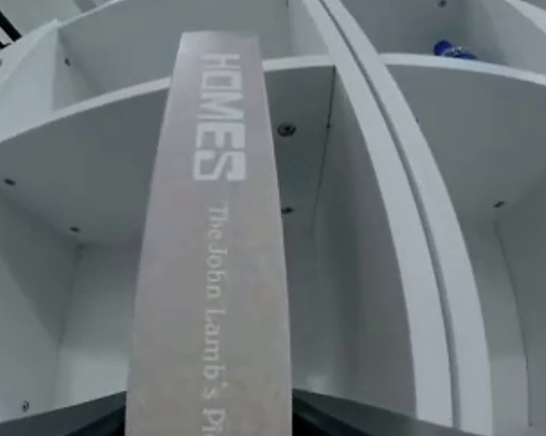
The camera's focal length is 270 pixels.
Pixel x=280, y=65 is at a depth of 186 mm.
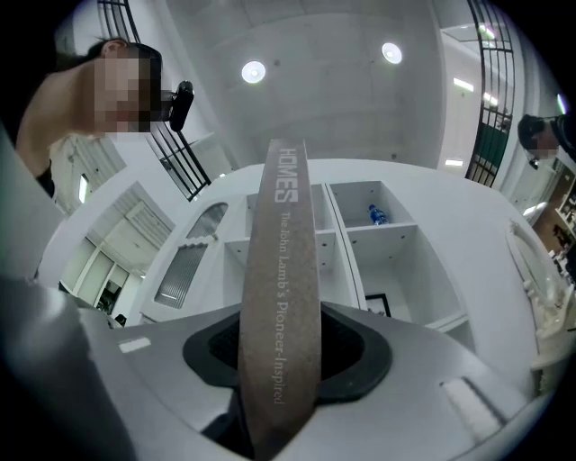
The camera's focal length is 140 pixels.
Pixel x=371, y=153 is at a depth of 3016 mm.
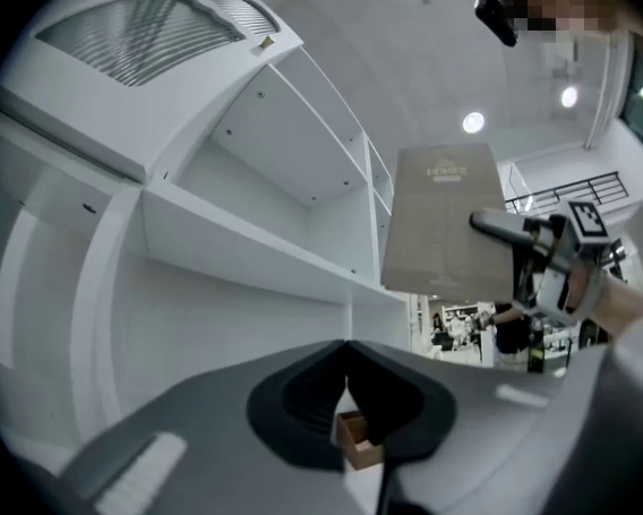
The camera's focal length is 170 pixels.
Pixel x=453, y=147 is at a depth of 221 mm.
